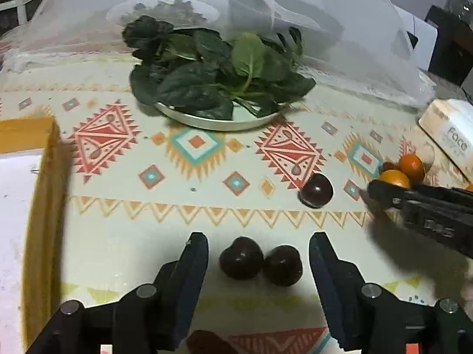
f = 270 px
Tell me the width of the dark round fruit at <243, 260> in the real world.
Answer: 1.1 in
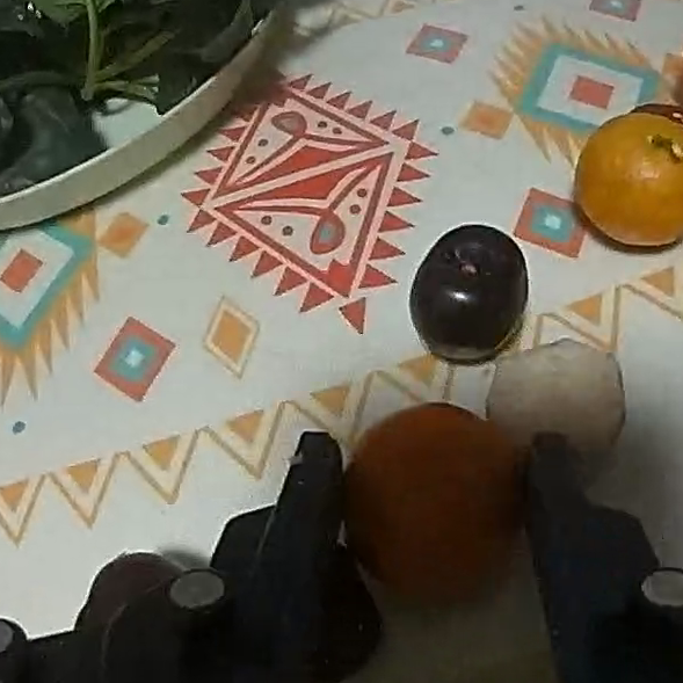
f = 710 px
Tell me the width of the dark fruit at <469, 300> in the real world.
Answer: 1.0 in
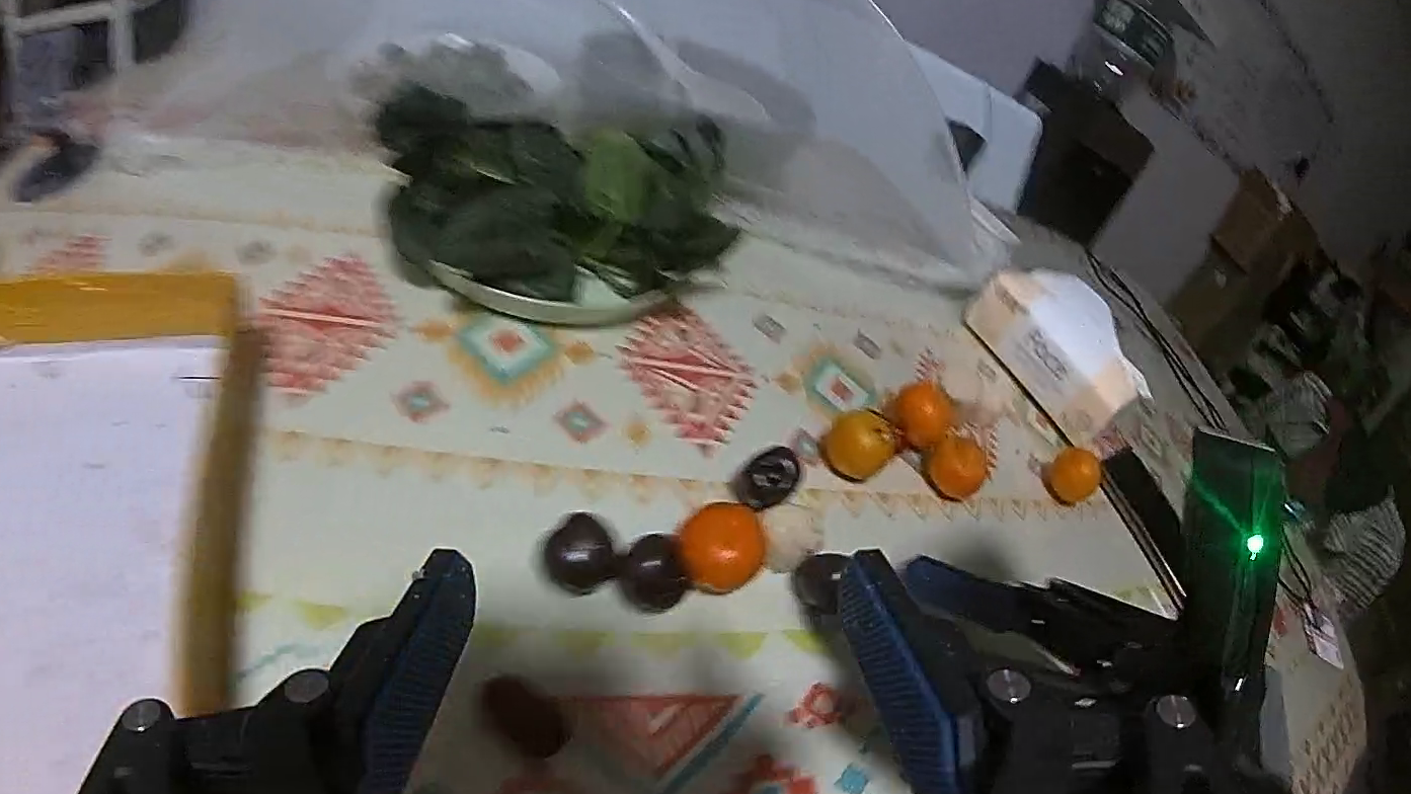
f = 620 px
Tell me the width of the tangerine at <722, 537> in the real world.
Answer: 1.3 in
